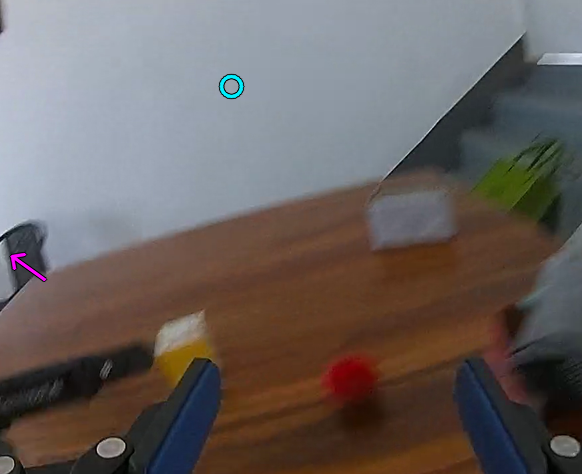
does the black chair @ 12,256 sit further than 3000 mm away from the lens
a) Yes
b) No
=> b)
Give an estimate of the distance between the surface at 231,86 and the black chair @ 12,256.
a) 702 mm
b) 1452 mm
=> b)
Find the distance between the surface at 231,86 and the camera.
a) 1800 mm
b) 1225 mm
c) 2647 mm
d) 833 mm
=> a)
